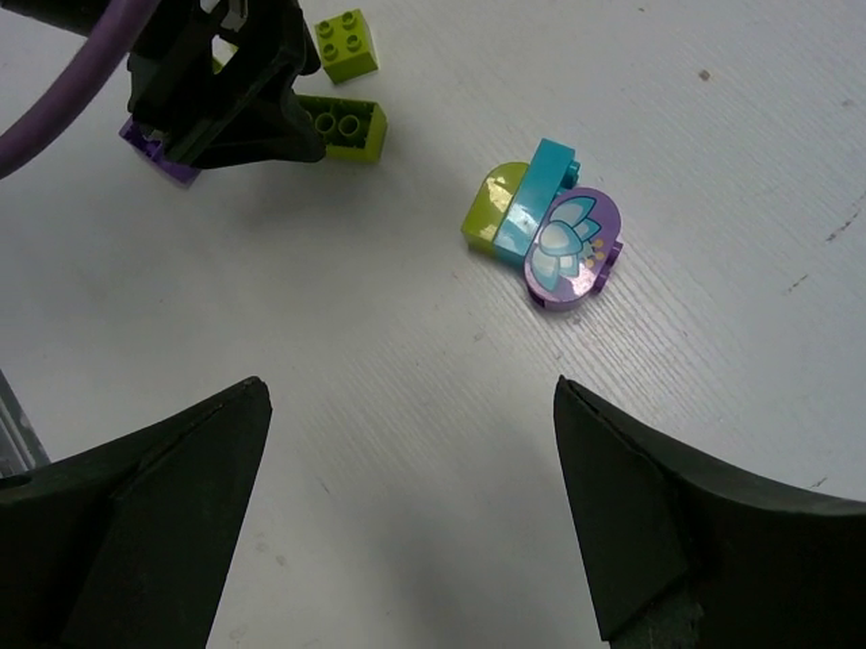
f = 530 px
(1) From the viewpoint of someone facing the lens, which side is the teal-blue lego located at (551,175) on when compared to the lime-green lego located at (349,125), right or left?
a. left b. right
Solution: a.
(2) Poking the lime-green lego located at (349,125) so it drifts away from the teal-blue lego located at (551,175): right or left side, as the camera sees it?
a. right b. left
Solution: a.
